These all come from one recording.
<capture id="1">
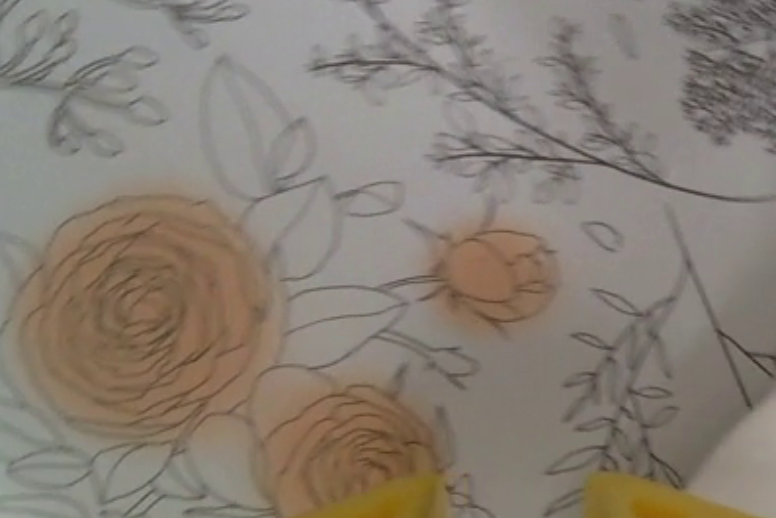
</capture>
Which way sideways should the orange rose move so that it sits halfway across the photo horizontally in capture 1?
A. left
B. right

B

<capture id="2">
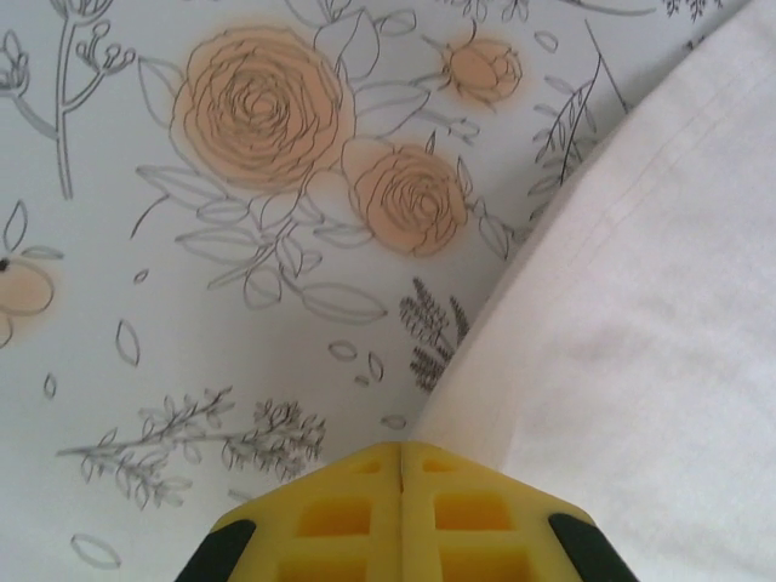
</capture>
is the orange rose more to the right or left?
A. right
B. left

B

